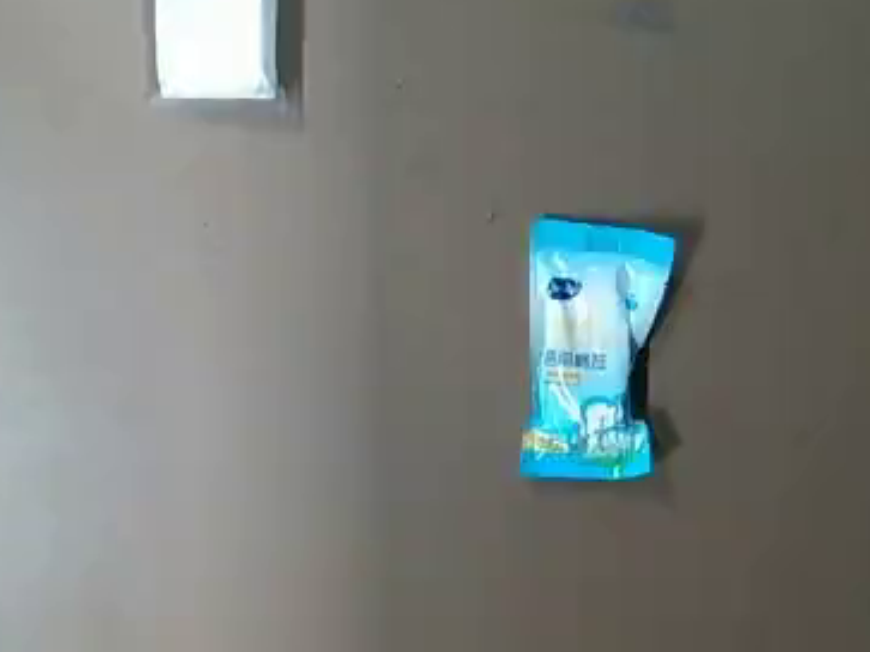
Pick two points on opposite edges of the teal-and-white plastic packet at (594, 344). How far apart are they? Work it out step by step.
True span ~ 16.8 cm
Edge pixels: (581, 477), (606, 227)
Span in pixels = sqrt((606 - 581)**2 + (477 - 227)**2) = 251 px
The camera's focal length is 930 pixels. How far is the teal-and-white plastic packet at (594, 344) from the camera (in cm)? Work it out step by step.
Distance from the camera = focal length * true span / span in pixels = 930 * 16.8 / 251 = 62.2 cm
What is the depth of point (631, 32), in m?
0.58
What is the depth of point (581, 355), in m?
0.62
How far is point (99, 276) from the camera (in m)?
0.63
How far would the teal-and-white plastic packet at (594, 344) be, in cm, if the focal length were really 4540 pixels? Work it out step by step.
Distance from the camera = focal length * true span / span in pixels = 4540 * 16.8 / 251 = 303.9 cm
